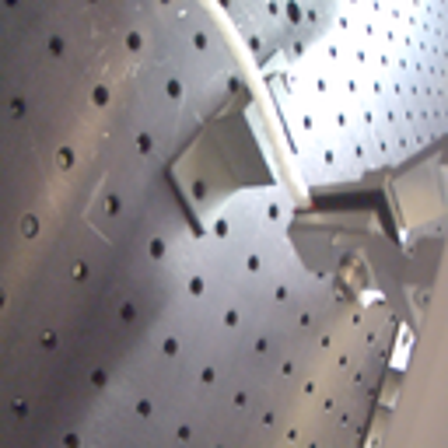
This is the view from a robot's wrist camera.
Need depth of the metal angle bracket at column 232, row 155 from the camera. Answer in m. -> 0.170
